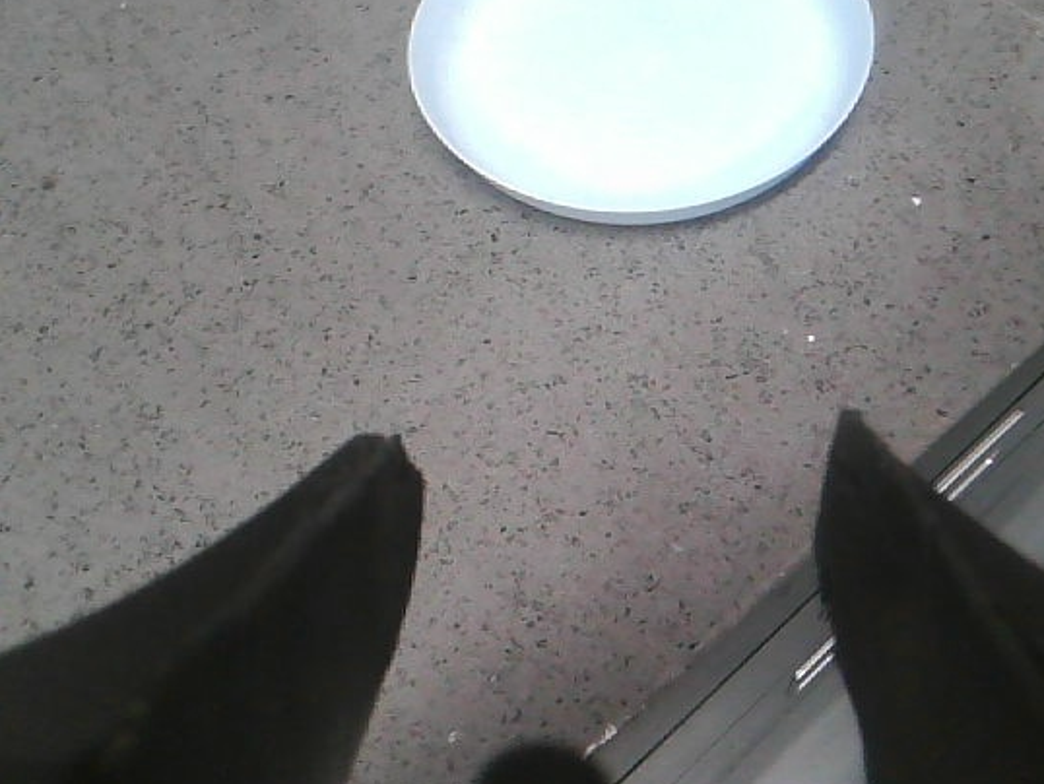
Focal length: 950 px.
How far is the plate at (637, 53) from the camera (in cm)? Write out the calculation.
Physical size ~ 18.1 cm
Edges: (408, 54), (872, 54)
Size in pixels = 872 - 408 = 464 px
Depth = focal length * physical size / size in pixels = 950 * 18.1 / 464 = 37.1 cm
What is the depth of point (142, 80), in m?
0.410
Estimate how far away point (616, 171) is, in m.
0.359
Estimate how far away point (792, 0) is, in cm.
40.1
